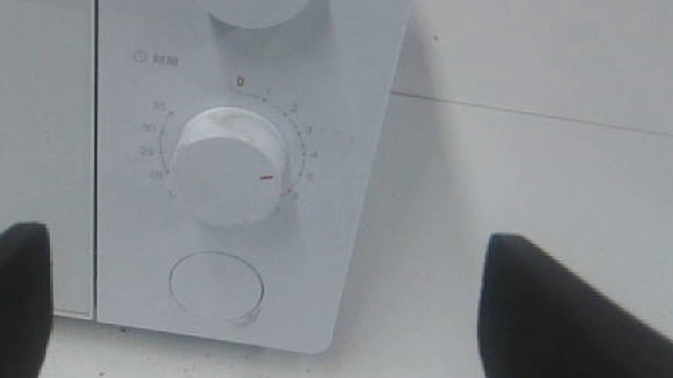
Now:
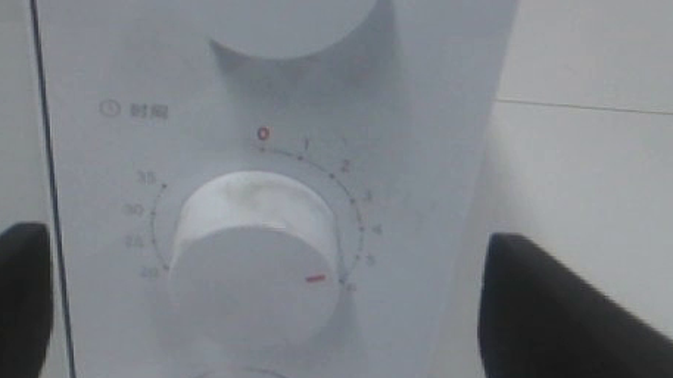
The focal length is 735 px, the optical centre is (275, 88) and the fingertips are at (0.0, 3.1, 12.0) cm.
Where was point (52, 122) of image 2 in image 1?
[100, 64]
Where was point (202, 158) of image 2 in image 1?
[198, 95]
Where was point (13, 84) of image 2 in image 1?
[78, 38]
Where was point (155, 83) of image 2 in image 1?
[170, 41]
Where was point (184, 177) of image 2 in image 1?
[185, 107]
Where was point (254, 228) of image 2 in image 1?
[227, 138]
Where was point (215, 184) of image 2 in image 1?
[206, 113]
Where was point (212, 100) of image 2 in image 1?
[208, 56]
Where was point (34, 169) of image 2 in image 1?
[85, 97]
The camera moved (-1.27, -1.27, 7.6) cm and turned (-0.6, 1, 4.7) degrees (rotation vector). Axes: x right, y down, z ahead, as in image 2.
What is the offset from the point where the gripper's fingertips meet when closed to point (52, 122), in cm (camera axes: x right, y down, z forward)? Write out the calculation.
Same point in image 1: (100, 64)
Lens distortion: small
With the camera's turn undone = (100, 64) rotated by (0.6, -1, -4.7) degrees = (85, 71)
Parallax in y = 71 - 122 = -51 px
Pixels from centre = 71 - 88 = -17 px
Depth = (focal length · move down - pixels from centre · move ahead) / parallax = (735 · (-1.27) - (-17) · 7.6) / (-51) = (-933.45 - (-129.2)) / (-51) = -804.25 / (-51) = 15.8 cm
Right of the camera = (x - centre x) · depth / focal length = (52 - 275) · 15.8 / 735 = -4.8 cm
Down from the camera = (y - centre y) · depth / focal length = (122 - 88) · 15.8 / 735 = 0.7 cm
Offset = (right, down, depth) - fingertips = (-4.8, 0.7, 15.8) - (0.0, 3.1, 12.0) = (-4.8, -2.4, 3.8) cm
Between the fingers? no
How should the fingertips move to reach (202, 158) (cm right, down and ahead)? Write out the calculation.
Same point in image 1: (198, 95)
Lens distortion: small
With the camera's turn undone = (198, 95) rotated by (0.6, -1, -4.7) degrees = (186, 94)
Parallax in y = 94 - 158 = -64 px
Pixels from centre = 94 - 88 = 6 px
Depth = (focal length · move down - pixels from centre · move ahead) / parallax = (735 · (-1.27) - 6 · 7.6) / (-64) = (-933.45 - 45.6) / (-64) = -979.05 / (-64) = 15.3 cm
Right of the camera = (x - centre x) · depth / focal length = (202 - 275) · 15.3 / 735 = -1.5 cm
Down from the camera = (y - centre y) · depth / focal length = (158 - 88) · 15.3 / 735 = 1.5 cm
Offset = (right, down, depth) - fingertips = (-1.5, 1.5, 15.3) - (0.0, 3.1, 12.0) = (-1.5, -1.6, 3.3) cm
Between the fingers? no
